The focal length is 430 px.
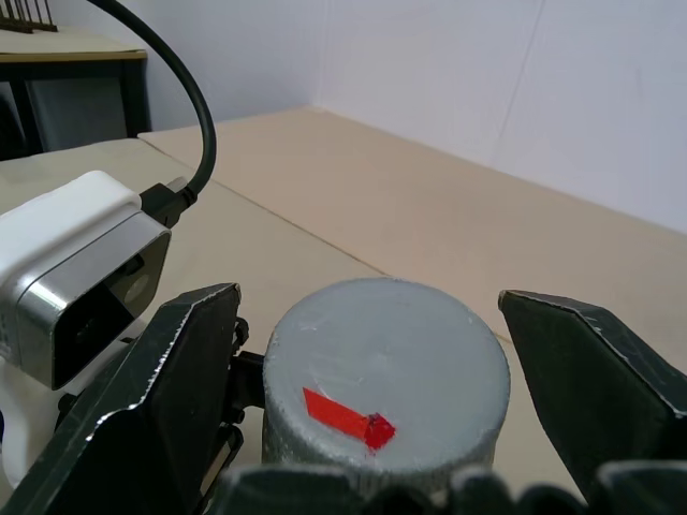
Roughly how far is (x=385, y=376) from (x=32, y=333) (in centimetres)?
7.8

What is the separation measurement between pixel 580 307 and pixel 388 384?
1.49 inches

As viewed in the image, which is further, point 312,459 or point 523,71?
point 523,71

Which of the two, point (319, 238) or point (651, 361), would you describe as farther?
point (319, 238)

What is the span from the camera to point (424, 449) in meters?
0.07

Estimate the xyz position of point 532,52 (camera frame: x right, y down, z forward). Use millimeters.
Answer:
(286, -301, 617)

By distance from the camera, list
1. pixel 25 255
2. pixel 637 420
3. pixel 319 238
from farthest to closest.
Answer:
pixel 319 238, pixel 25 255, pixel 637 420

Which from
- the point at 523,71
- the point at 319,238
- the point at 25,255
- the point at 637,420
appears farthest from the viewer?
the point at 523,71

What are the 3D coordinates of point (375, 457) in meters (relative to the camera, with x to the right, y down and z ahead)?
(0.006, 0.032, 0.067)

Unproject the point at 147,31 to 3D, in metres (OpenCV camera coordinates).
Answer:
(-0.080, -0.094, 0.176)

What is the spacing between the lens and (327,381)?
0.08 m

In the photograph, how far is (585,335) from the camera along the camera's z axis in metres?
0.07

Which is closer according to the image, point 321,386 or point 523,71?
point 321,386

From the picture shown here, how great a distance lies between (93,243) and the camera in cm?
10.2

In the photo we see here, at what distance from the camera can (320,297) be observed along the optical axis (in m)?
0.10

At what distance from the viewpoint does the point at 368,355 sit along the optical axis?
0.08 metres

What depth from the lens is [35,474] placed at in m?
0.05

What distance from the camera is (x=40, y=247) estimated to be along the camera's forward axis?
95mm

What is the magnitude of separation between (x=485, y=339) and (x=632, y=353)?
2.6 cm

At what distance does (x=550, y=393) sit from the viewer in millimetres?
82

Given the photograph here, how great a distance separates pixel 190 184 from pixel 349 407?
0.353 ft

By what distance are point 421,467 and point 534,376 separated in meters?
0.04
